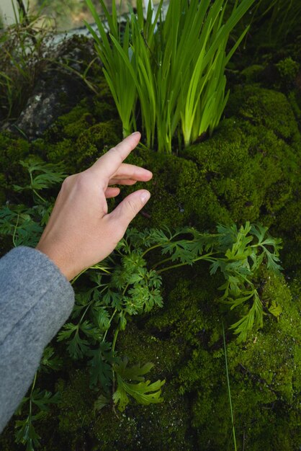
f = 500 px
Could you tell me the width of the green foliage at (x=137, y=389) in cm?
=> Roughly 6.4 cm
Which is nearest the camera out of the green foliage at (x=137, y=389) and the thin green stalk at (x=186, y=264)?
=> The green foliage
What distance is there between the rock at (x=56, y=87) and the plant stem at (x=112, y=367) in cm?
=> Roughly 56.7 cm
